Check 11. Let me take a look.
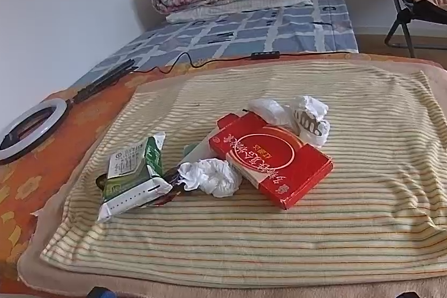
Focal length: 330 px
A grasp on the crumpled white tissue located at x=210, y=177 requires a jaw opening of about 1.6 in.
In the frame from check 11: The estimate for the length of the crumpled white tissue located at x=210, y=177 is 2.9 in.
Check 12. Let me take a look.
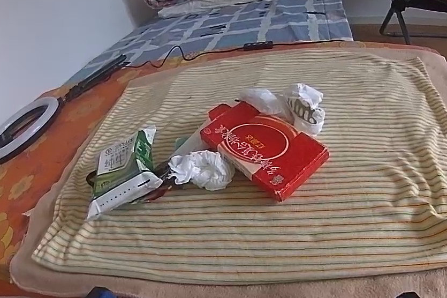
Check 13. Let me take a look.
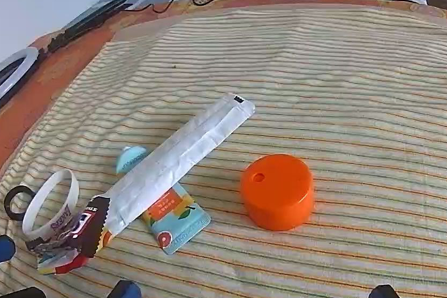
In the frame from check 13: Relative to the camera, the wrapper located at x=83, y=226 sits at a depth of 7.3 in.
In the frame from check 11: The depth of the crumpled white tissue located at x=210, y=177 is 14.8 in.
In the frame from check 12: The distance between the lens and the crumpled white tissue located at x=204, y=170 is 14.2 in.
